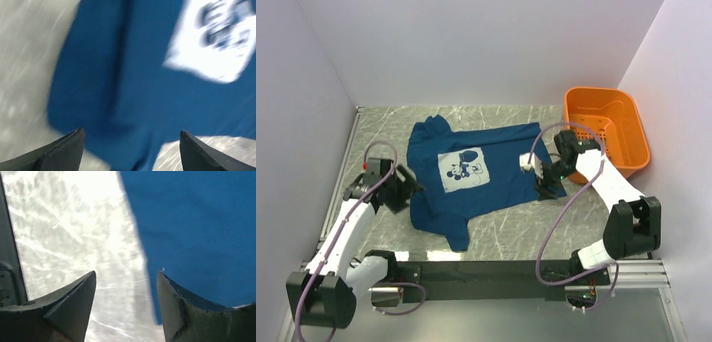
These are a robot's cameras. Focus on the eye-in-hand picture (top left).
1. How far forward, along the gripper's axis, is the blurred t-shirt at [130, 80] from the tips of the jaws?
Roughly 0.106 m ahead of the tips.
